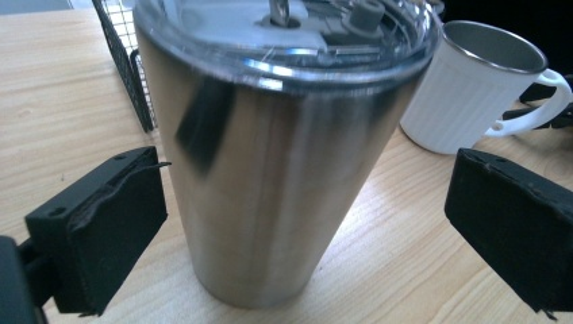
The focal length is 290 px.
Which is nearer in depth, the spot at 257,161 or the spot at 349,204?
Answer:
the spot at 257,161
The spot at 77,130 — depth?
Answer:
about 25.4 centimeters
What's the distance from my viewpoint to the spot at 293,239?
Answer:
about 11.4 centimeters
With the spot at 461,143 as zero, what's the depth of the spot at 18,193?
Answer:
about -7.0 centimeters
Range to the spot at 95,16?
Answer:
about 38.0 centimeters
